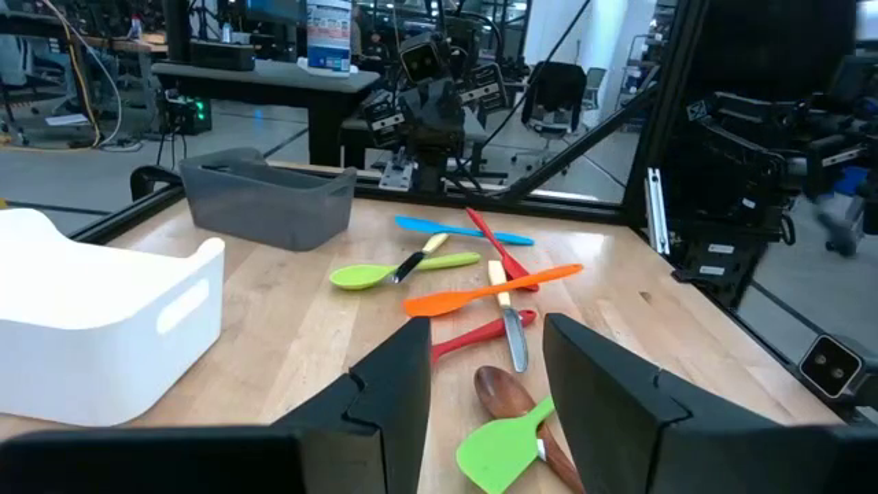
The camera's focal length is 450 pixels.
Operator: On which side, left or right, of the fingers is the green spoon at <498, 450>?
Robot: right
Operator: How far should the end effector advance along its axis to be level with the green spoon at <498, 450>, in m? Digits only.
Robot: 0.122
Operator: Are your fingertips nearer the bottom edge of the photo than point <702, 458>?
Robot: no
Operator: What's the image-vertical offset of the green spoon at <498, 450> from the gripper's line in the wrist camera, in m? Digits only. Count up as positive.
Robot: -0.157
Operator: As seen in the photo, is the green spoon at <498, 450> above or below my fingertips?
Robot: below
